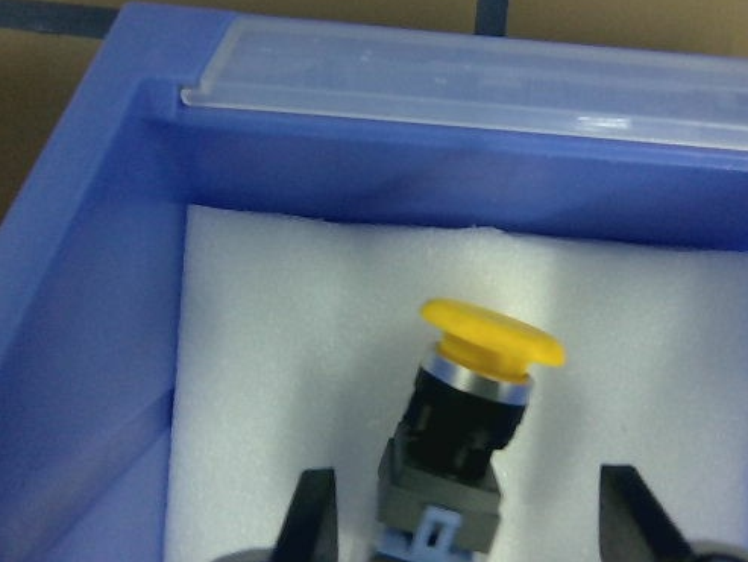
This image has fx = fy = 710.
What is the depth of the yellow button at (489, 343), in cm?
17.8
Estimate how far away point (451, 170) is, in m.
0.178
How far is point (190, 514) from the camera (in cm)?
20.1
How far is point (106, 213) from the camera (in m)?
0.144
